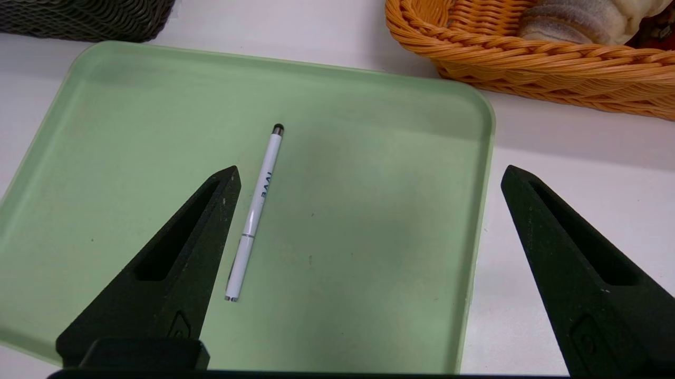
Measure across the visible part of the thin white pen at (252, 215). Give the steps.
True size ≈ 14.1 cm
Opposite edges: (230, 300), (278, 123)
Size in pixels = √((278 - 230)² + (300 - 123)²) = 183 px
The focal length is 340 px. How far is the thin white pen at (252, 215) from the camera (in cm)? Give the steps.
Distance from the camera = focal length × true size / size in pixels = 340 × 14.1 / 183 = 26.2 cm
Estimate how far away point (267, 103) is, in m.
0.297
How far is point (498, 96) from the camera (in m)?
0.280
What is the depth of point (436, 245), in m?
0.243
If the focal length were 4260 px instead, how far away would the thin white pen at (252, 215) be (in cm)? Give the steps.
Distance from the camera = focal length × true size / size in pixels = 4260 × 14.1 / 183 = 328.2 cm
